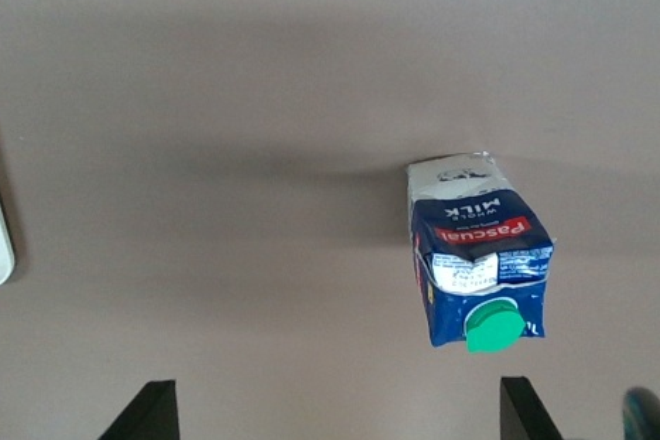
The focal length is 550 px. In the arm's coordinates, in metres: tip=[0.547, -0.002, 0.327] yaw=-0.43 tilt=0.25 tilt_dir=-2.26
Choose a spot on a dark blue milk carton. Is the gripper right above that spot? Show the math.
Dark blue milk carton: at (482, 248)
Spot straight below the gripper: (382, 124)
Gap right in the image ~ 0.064 m
Gap up in the image ~ -0.026 m
Image right, in the arm's axes = (cos(yaw), sin(yaw)) = (cos(-0.43), sin(-0.43)) = (0.909, -0.417)
Image up, in the arm's axes = (-sin(yaw), cos(yaw)) = (0.417, 0.909)
Move = gap right * image right + gap up * image up = 0.064 * (0.909, -0.417) + (-0.026) * (0.417, 0.909) = (0.047, -0.050) m
Goal = tip + move = (0.547, -0.002) + (0.047, -0.050) = (0.594, -0.052) m
Length of the move = sqrt(0.047**2 + (-0.050)**2) = 0.069 m
Lined up (within 0.02 m)? 0.069 >= 0.02, so no
